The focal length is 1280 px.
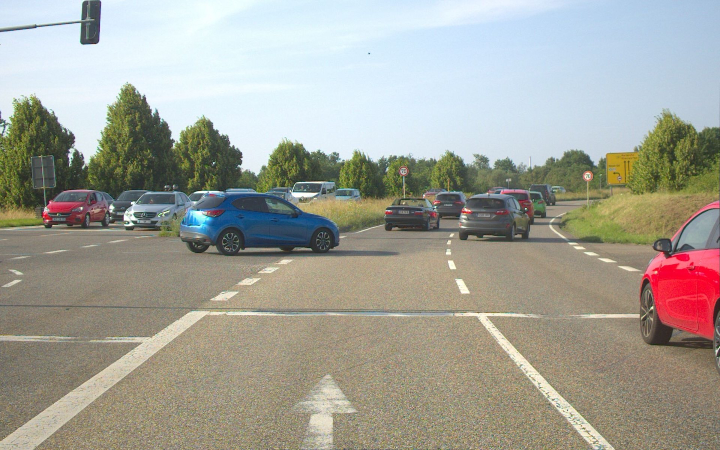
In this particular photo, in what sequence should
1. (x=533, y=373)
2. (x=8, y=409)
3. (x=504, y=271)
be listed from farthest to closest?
(x=504, y=271) > (x=533, y=373) > (x=8, y=409)

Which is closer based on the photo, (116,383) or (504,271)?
(116,383)

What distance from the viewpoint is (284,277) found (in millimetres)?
22425

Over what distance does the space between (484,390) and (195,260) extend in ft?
58.2

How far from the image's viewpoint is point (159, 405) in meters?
9.20

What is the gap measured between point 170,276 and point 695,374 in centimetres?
1276

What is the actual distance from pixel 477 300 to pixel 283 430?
10046 mm

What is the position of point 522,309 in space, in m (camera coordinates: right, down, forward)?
(2.17, 1.16, 16.88)

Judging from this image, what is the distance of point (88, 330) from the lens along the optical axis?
14.0 metres

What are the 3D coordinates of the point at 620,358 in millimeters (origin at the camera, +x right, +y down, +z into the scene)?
(2484, 1294, 12151)

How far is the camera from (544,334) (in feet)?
45.7

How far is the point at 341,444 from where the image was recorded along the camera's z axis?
7.79m

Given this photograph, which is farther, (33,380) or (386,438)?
(33,380)

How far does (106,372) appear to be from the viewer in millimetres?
10828

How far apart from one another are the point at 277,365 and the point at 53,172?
186 ft

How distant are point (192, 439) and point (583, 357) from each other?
5.19m

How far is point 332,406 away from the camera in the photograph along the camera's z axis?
914 cm

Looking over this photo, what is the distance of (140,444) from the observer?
768 centimetres

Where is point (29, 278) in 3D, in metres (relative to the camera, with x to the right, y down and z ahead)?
(-5.45, 0.96, 21.36)

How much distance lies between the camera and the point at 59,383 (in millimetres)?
10197

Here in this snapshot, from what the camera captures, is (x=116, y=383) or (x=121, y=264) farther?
(x=121, y=264)

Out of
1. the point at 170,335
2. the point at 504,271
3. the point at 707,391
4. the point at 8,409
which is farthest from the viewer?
the point at 504,271

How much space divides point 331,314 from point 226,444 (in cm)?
820
